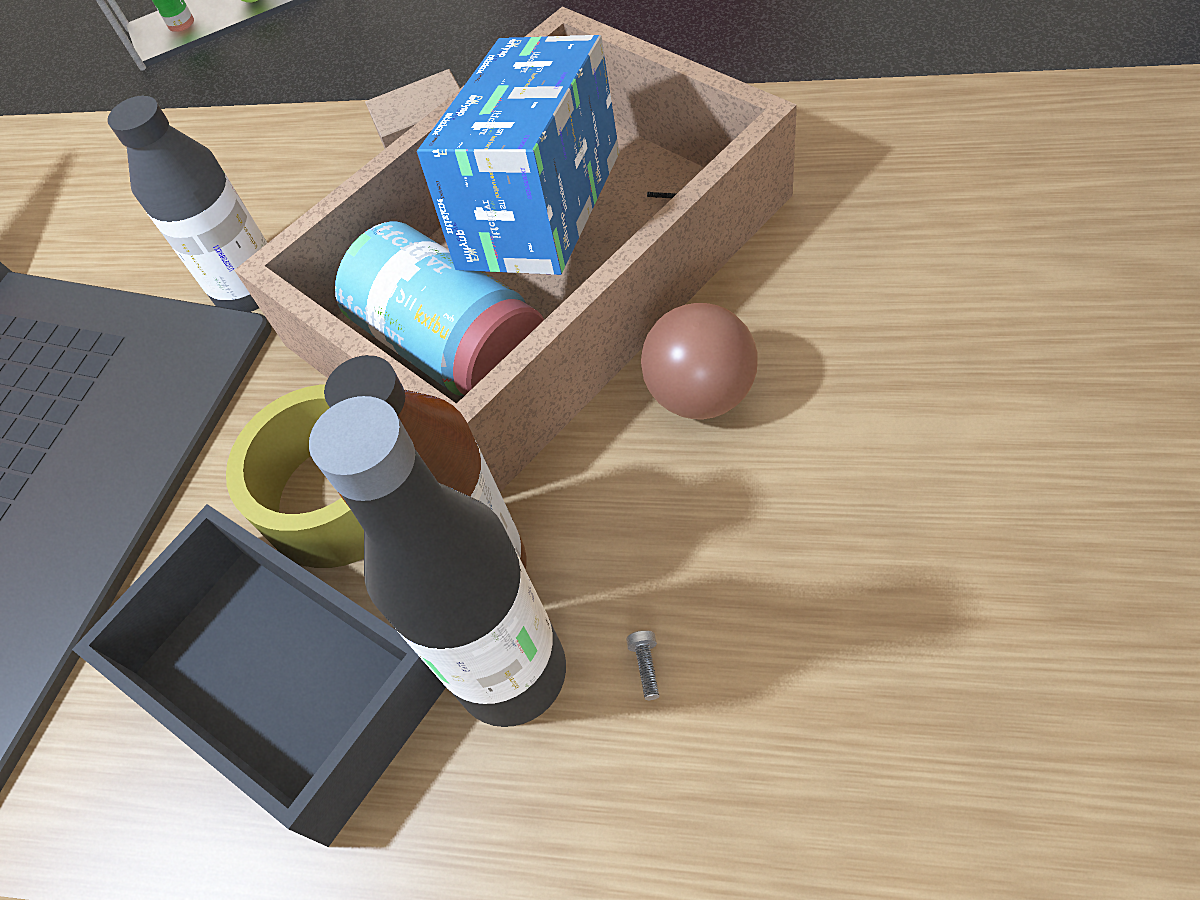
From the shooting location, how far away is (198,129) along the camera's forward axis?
781 millimetres

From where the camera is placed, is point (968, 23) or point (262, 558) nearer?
point (262, 558)

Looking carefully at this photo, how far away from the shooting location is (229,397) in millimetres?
619

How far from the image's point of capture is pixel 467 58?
2.148 m

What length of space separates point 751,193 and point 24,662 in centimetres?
50.8

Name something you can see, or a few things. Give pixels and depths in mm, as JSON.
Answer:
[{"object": "box", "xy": [523, 154], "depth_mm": 485}, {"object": "bolt", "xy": [645, 661], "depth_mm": 480}]

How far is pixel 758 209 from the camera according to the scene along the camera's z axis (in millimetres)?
622

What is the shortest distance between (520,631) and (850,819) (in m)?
0.178

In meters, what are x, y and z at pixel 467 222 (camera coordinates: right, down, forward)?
(-0.074, -0.127, 0.529)

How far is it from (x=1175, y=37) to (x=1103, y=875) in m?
1.987

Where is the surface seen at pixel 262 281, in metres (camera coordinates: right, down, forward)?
(-0.203, -0.101, 0.570)

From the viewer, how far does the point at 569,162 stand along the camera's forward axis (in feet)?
1.749

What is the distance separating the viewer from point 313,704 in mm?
501

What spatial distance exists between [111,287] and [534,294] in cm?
32.2

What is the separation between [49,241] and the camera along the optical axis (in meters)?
0.733

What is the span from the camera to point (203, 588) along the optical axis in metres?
0.541

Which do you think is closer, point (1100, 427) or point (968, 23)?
point (1100, 427)

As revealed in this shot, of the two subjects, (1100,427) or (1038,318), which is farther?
(1038,318)
